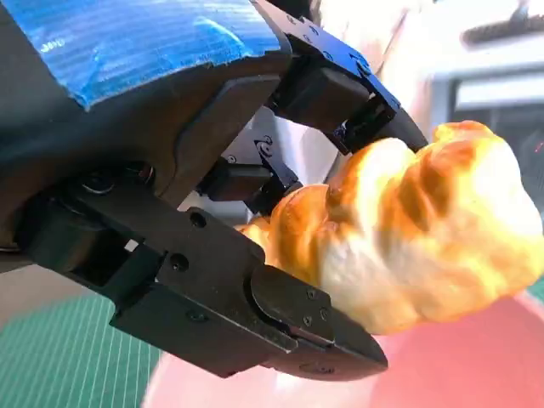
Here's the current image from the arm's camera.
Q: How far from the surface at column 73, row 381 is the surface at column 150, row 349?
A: 72 millimeters
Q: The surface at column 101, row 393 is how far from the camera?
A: 287 millimeters
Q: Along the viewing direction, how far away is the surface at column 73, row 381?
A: 304 millimeters
